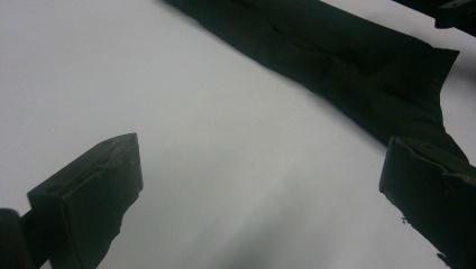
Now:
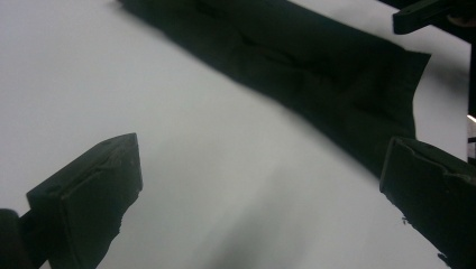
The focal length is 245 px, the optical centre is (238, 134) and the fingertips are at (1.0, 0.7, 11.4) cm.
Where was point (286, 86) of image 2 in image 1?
[313, 71]
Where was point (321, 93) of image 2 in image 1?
[348, 78]
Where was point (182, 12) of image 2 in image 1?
[216, 3]
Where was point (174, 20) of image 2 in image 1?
[208, 9]
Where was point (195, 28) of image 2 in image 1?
[228, 17]
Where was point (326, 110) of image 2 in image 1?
[352, 94]
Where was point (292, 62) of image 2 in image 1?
[319, 49]
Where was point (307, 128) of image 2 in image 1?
[332, 111]
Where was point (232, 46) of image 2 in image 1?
[262, 34]
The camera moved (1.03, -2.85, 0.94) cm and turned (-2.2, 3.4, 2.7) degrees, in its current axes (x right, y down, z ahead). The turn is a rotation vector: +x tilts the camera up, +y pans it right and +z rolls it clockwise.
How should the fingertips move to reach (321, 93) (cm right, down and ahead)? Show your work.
In image 1: (348, 78)
Lens distortion: small
With the camera's turn undone = (348, 78) rotated by (2.2, -3.4, -2.7) degrees = (329, 65)
Parallax in y = 65 − 93 = -28 px
Pixels from centre = 65 − 134 = -69 px
Depth = (focal length × move down − pixels from centre × move ahead) ÷ parallax = (245 × (-2.85) − (-69) × 0.94) ÷ (-28) = (-698.25 − (-64.86)) ÷ (-28) = -633.39 ÷ (-28) = 22.6 cm
Right of the camera = (x − centre x) × depth ÷ focal length = (321 − 238) × 22.6 ÷ 245 = 7.7 cm
Down from the camera = (y − centre y) × depth ÷ focal length = (93 − 134) × 22.6 ÷ 245 = -3.8 cm
Offset = (right, down, depth) − fingertips = (7.7, -3.8, 22.6) − (1.0, 0.7, 11.4) = (6.7, -4.5, 11.2) cm
Is that point where the fingertips would close? no
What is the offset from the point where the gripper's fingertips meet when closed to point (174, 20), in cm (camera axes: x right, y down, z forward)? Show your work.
In image 1: (208, 9)
Lens distortion: small
With the camera's turn undone = (208, 9) rotated by (2.2, -3.4, -2.7) degrees = (186, -2)
Parallax in y = -2 − 20 = -22 px
Pixels from centre = -2 − 134 = -136 px
Depth = (focal length × move down − pixels from centre × move ahead) ÷ parallax = (245 × (-2.85) − (-136) × 0.94) ÷ (-22) = (-698.25 − (-127.84)) ÷ (-22) = -570.41 ÷ (-22) = 25.9 cm
Right of the camera ≈ -6.8 cm
Down from the camera ≈ -12.2 cm
Offset = (right, down, depth) − fingertips = (-6.8, -12.2, 25.9) − (1.0, 0.7, 11.4) = (-7.8, -12.9, 14.5) cm
Is that point where the fingertips would close? no
